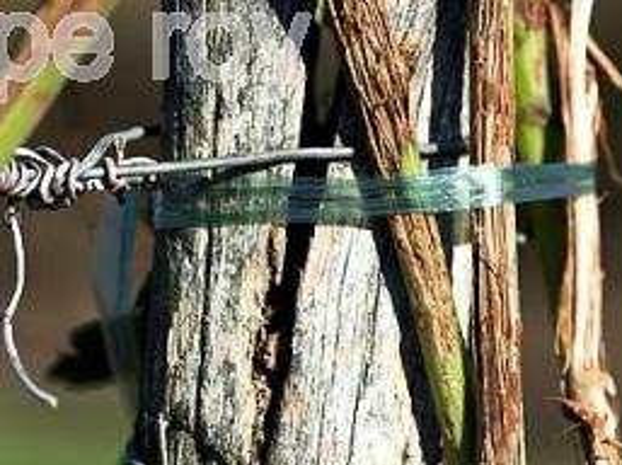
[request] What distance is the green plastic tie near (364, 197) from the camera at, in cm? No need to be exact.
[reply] 83cm
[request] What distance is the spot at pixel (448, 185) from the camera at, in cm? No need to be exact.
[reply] 83cm
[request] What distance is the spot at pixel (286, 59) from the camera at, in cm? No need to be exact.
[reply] 82cm
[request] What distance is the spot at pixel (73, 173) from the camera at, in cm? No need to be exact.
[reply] 83cm
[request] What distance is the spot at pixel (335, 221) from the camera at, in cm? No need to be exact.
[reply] 83cm
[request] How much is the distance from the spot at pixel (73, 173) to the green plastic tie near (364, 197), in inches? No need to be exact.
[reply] 3in
